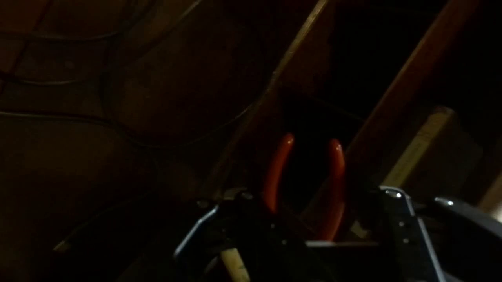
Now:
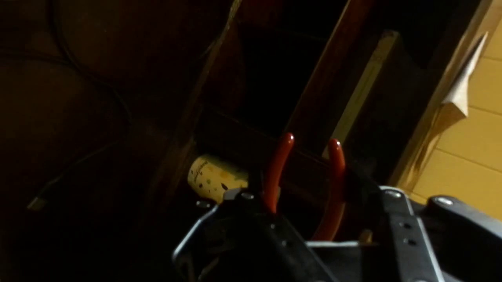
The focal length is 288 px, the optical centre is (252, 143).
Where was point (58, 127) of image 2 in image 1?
[92, 179]
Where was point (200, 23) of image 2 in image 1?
[240, 87]
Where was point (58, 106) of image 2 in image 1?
[95, 161]
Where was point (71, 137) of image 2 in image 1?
[103, 188]
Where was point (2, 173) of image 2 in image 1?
[37, 218]
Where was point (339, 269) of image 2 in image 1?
on the gripper
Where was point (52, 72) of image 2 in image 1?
[94, 132]
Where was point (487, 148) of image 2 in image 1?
out of view
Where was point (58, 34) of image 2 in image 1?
[104, 100]
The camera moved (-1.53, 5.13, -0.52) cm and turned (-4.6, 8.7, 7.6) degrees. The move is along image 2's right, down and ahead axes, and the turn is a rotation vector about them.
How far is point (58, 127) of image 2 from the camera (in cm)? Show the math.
Same point in image 1: (92, 179)
Lens distortion: small
With the camera's turn undone = (92, 179) rotated by (4.6, -8.7, -7.6) degrees = (37, 184)
Disparity in y = 184 - 127 = 57 px
Pixels from centre = 184 - 143 = 41 px
Depth = (focal length × move down - pixels from centre × move ahead) / disparity = (288 × 5.13 - 41 × (-0.52)) / 57 = (1477.44 - (-21.32)) / 57 = 1498.76 / 57 = 26.3 cm
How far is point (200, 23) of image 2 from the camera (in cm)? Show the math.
Same point in image 1: (240, 87)
Lens distortion: small
With the camera's turn undone = (240, 87) rotated by (4.6, -8.7, -7.6) degrees = (186, 66)
Disparity in y = 66 - 23 = 43 px
Pixels from centre = 66 - 143 = -77 px
Depth = (focal length × move down - pixels from centre × move ahead) / disparity = (288 × 5.13 - (-77) × (-0.52)) / 43 = (1477.44 - 40.04) / 43 = 1437.4 / 43 = 33.4 cm
